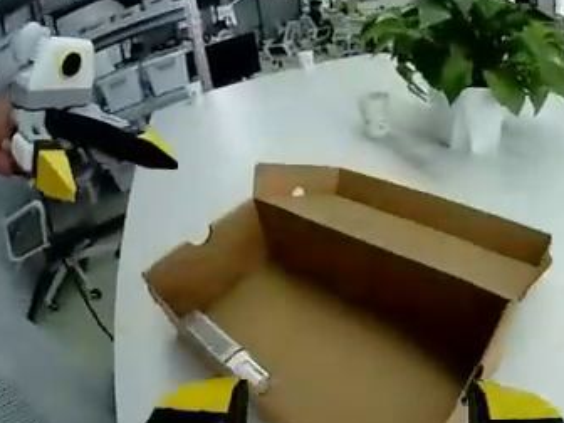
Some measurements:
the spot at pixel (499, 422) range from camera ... 6.5 cm.
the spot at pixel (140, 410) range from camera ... 29.1 cm.
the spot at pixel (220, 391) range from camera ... 10.0 cm.
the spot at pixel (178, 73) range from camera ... 205.1 cm.
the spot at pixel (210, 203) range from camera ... 60.1 cm.
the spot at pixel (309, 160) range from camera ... 66.5 cm.
